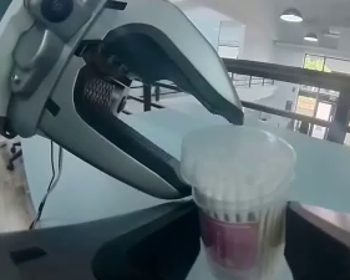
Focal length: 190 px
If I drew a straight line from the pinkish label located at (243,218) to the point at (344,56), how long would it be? 22.3 ft
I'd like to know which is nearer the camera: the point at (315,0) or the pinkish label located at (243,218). the pinkish label located at (243,218)
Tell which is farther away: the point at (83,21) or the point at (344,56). the point at (344,56)
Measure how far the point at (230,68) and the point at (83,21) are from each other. 3.1 ft
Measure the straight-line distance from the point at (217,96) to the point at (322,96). 22.3 ft
